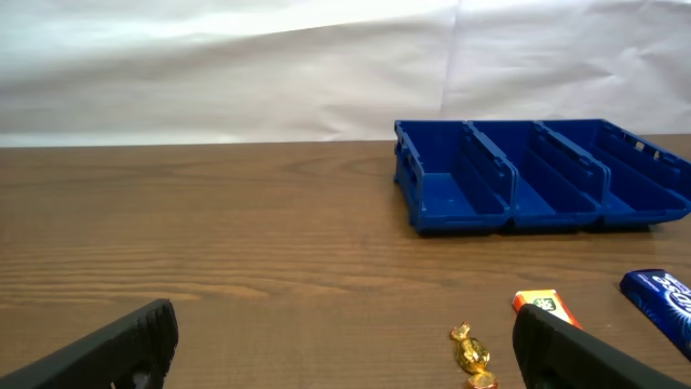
Input: How much approach distance remains between the fingertips and the gold-wrapped candy in inches? Answer in JSON.
Output: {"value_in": 4.6}
Input: Would the gripper still be short of the blue three-compartment tray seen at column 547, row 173 after advancing 6.9 in in the direction it points? Answer in JSON.
Output: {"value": true}
Input: Relative to where the hand is now, is the blue three-compartment tray left or right? Answer in JSON.
Output: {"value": "right"}
